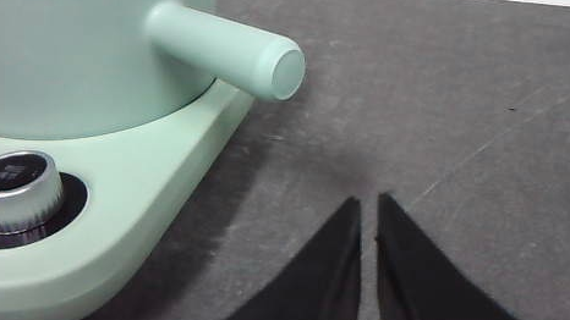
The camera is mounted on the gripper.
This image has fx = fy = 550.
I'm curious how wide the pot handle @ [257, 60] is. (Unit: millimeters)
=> approximately 28 millimeters
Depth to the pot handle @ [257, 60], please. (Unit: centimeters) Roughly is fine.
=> approximately 25 centimeters
